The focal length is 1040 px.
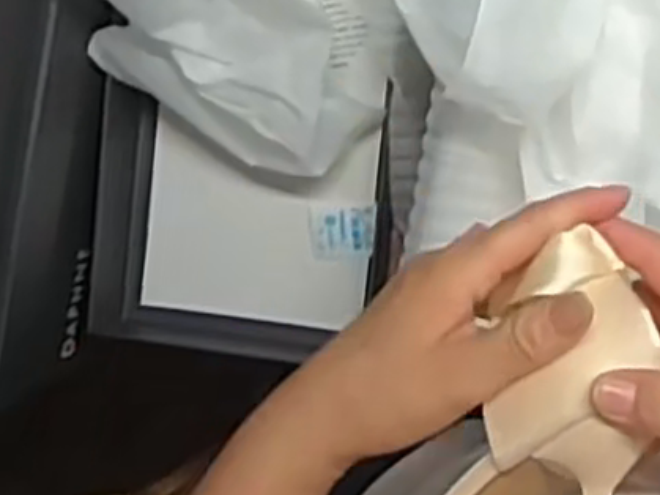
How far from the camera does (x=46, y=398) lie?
1.606 meters

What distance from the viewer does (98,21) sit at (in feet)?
2.207

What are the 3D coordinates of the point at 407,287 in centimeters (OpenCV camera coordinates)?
(3.1, 1.5, 40.4)

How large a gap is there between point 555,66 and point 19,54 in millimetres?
301

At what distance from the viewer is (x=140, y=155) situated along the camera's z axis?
2.383 ft

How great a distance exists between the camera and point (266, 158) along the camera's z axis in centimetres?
67.3

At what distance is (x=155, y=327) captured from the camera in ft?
2.482

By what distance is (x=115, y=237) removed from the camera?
725 mm

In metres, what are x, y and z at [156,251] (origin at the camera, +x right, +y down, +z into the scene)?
(-0.110, 0.001, 0.747)

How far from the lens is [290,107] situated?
631 millimetres

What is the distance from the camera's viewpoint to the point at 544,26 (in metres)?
0.517

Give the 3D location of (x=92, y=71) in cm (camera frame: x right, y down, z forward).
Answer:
(-14.0, -10.9, 68.3)

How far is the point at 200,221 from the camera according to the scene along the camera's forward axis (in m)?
0.754
